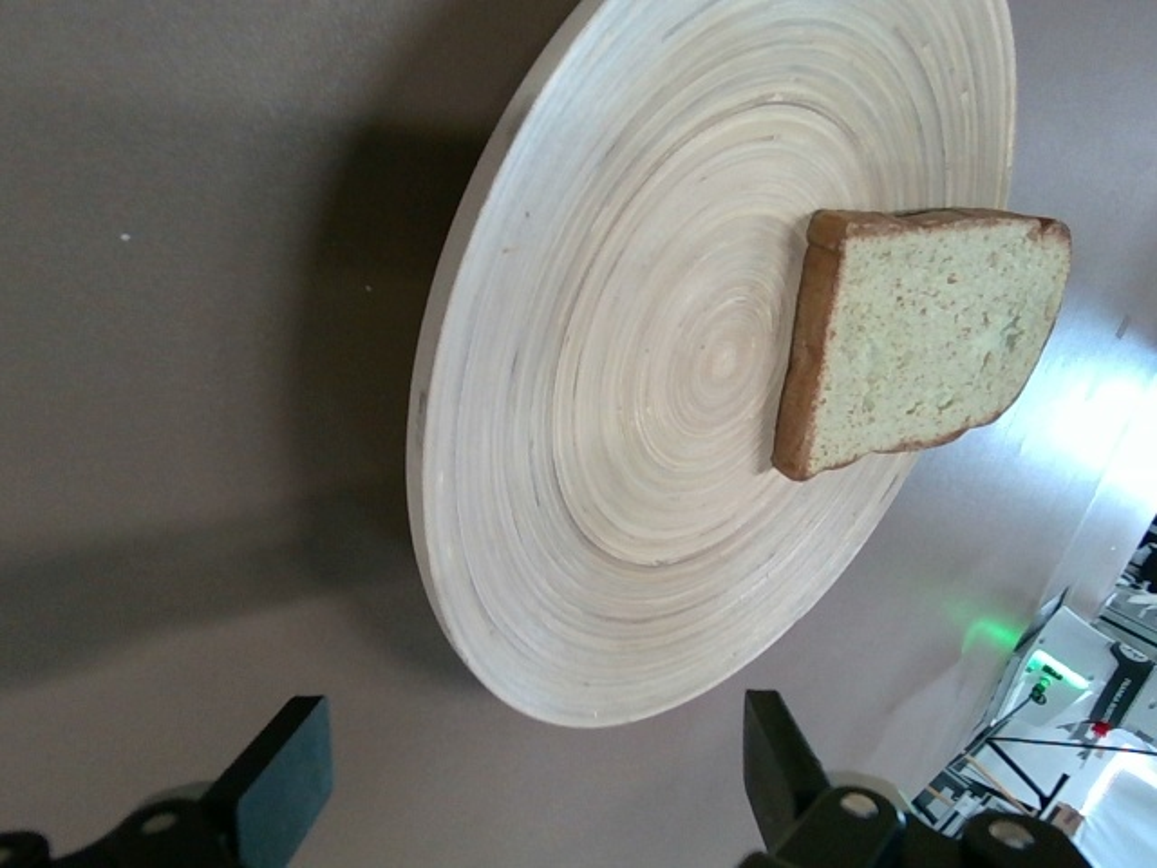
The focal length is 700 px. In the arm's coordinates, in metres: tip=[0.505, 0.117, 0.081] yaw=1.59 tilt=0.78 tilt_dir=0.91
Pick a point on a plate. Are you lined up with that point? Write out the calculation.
Plate: pixel (597, 541)
Going straight down, the gripper lands at: (448, 602)
Gap right in the image ≈ 0.071 m
Gap up in the image ≈ -0.029 m (as if seen from straight overhead; perspective puts the point's pixel above the landing spot)
Image right, in the arm's axes = (cos(yaw), sin(yaw)) = (cos(1.59), sin(1.59)) = (-0.019, 1.000)
Image up, in the arm's axes = (-sin(yaw), cos(yaw)) = (-1.000, -0.019)
Move = gap right · image right + gap up · image up = 0.071 · (-0.019, 1.000) + (-0.029) · (-1.000, -0.019) = (0.028, 0.072) m
Goal = tip + move = (0.505, 0.117) + (0.028, 0.072) = (0.533, 0.189) m
Length of the move = √(0.028² + 0.072²) = 0.077 m
Lined up (within 0.02 m)? 0.077 ≥ 0.02, so no
